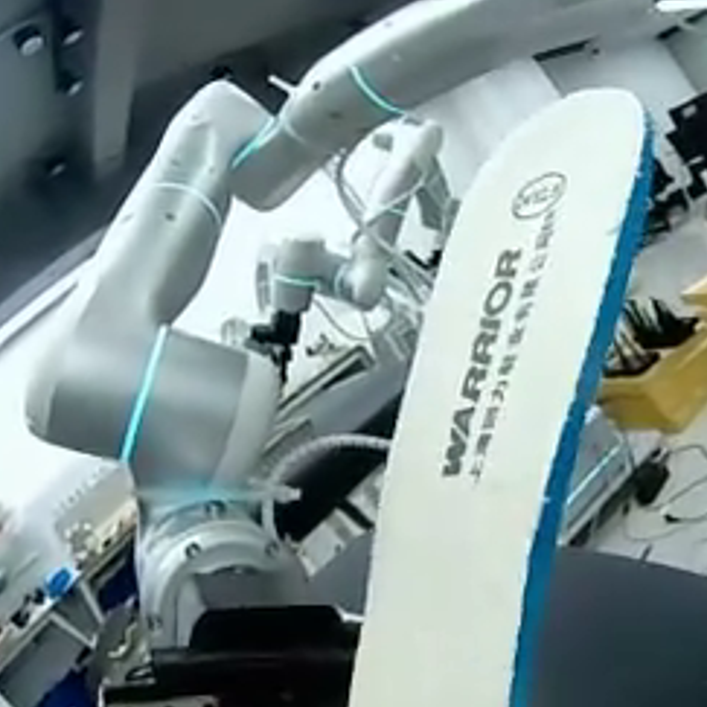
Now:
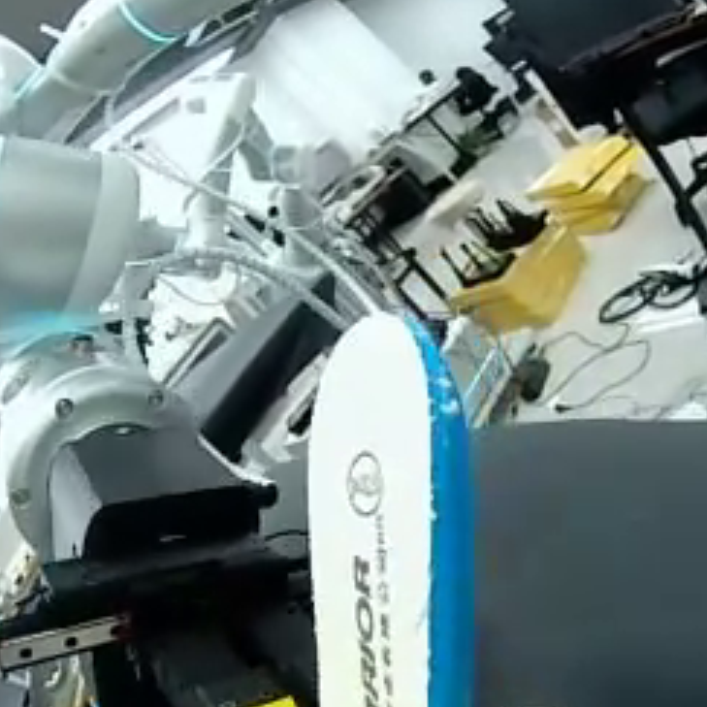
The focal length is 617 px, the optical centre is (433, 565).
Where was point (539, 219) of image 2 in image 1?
[689, 325]
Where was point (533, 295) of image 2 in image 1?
[669, 400]
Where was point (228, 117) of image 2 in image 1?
[411, 162]
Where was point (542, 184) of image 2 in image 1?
[699, 289]
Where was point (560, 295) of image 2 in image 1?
[694, 405]
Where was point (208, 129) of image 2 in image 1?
[389, 168]
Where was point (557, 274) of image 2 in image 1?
[695, 384]
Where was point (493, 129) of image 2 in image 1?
[661, 219]
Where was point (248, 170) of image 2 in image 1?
[421, 215]
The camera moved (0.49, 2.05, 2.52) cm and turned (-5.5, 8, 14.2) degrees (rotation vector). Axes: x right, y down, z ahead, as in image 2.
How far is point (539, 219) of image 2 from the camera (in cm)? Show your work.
Same point in image 1: (689, 325)
Lens distortion: too large to triangulate
Depth by eye ~ 206.5 cm
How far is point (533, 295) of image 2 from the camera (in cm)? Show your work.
Same point in image 1: (669, 400)
Lens distortion: too large to triangulate
Depth by eye ~ 202.6 cm
